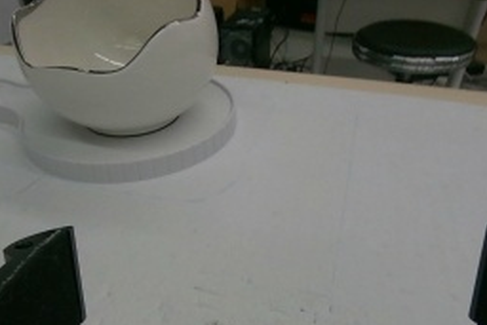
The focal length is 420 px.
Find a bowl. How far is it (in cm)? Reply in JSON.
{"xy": [118, 54], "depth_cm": 33.4}
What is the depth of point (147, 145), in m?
0.287
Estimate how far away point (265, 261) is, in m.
0.222
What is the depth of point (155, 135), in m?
0.297
